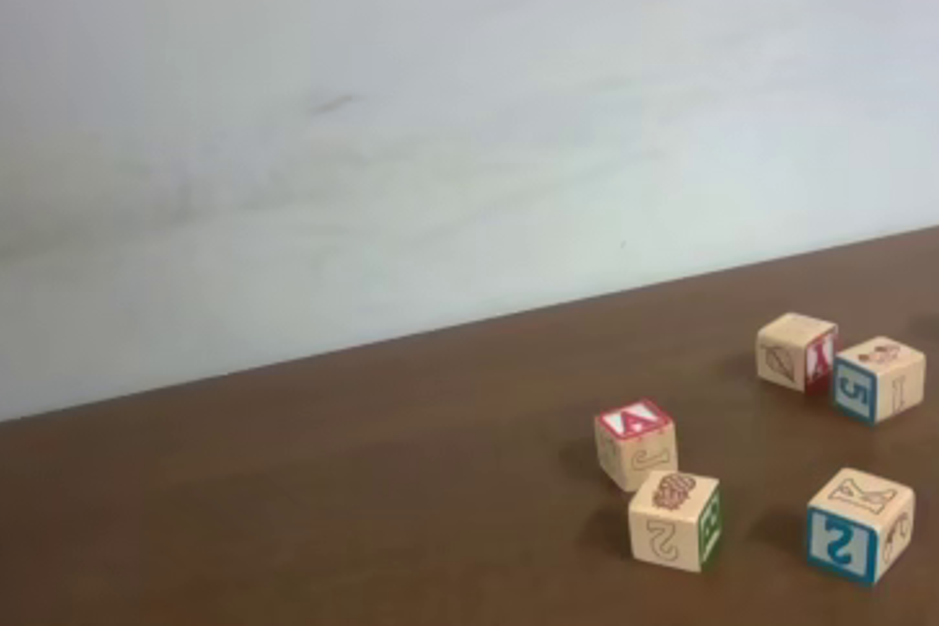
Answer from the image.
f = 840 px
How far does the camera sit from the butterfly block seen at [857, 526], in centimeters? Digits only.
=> 32.3
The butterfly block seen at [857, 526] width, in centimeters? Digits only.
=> 4.2
